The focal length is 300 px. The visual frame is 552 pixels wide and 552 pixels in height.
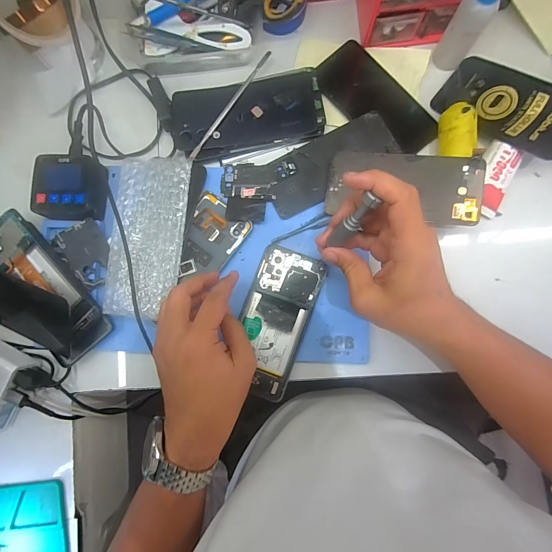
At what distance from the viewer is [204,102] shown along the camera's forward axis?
0.360 m

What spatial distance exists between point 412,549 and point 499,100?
436 millimetres

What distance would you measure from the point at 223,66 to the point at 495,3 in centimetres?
28.9

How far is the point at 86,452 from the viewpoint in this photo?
0.353 m

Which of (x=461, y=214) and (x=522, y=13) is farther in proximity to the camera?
(x=522, y=13)

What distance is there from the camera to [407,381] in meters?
0.467

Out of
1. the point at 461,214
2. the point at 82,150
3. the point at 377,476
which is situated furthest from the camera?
the point at 82,150

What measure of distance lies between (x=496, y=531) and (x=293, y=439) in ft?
0.584

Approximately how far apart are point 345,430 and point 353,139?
1.083 feet

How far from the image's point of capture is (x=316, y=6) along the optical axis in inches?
15.54

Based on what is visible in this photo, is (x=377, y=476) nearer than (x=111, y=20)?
Yes

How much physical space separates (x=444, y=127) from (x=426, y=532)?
375 millimetres

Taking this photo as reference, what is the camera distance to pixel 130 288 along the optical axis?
314mm

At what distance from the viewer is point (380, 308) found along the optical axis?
9.91 inches

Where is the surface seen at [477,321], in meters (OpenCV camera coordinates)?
(0.171, 0.039, 0.259)

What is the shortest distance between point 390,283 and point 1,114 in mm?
515

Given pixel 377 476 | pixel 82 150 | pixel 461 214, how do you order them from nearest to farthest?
1. pixel 377 476
2. pixel 461 214
3. pixel 82 150

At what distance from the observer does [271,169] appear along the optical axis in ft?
1.160

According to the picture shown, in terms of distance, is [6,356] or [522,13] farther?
[522,13]

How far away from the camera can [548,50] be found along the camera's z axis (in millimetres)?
368

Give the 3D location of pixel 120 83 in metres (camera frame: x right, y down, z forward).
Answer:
(-0.202, -0.248, 0.388)

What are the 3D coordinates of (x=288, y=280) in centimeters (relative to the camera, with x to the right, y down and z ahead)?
(1.3, 0.5, 33.4)

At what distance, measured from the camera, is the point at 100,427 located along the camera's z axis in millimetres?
384
